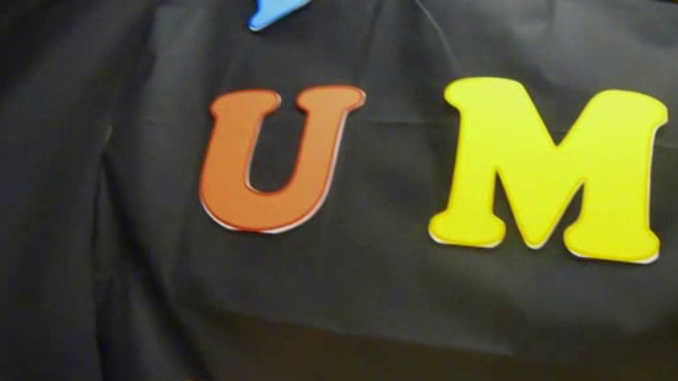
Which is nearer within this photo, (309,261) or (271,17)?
(309,261)

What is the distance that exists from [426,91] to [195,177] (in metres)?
0.430

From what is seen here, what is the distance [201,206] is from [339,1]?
50.1 cm

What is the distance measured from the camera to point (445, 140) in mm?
621

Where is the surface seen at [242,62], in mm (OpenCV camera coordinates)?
(-212, -294, 811)

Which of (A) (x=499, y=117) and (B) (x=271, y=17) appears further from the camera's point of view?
(B) (x=271, y=17)

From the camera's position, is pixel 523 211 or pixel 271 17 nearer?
pixel 523 211

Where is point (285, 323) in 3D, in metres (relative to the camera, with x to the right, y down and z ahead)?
(-0.093, 0.228, 0.634)

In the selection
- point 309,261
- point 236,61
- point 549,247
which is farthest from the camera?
point 236,61

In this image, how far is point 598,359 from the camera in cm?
46.7

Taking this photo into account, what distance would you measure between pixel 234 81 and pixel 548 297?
713mm

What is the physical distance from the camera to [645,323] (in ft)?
1.470

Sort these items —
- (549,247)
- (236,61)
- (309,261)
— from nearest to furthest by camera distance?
(549,247) < (309,261) < (236,61)

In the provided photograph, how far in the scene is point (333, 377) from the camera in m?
0.600

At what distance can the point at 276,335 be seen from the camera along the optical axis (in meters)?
0.637

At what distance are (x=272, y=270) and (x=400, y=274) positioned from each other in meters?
0.208

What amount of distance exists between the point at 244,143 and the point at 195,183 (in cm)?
11.9

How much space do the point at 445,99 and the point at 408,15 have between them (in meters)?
0.229

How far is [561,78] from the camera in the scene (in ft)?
1.885

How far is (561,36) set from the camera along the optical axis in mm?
593

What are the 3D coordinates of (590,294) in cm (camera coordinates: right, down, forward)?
(34.4, 15.7, 48.9)

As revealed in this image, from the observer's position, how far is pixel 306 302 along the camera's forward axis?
2.069 feet

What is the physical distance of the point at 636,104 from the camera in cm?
52.3
